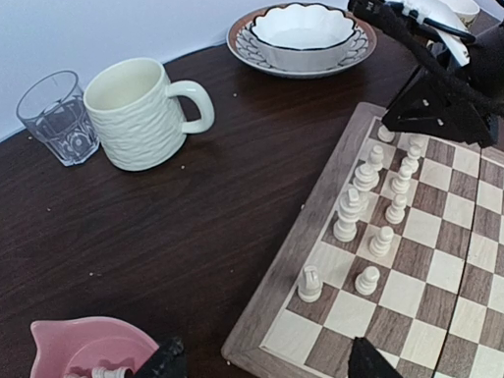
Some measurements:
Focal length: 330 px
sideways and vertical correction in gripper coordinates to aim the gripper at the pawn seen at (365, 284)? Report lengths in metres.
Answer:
0.069 m right; 0.067 m down
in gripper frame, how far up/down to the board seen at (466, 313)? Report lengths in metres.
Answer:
0.087 m down
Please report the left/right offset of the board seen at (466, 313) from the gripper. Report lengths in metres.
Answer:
0.150 m right
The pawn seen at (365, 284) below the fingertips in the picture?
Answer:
no
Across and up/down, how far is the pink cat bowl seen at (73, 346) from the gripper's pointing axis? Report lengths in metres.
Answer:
0.157 m left; 0.122 m down
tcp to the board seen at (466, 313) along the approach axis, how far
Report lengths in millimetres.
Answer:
85 mm
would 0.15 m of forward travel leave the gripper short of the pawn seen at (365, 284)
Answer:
no
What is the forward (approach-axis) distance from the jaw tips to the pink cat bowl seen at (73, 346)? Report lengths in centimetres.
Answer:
7.8 cm
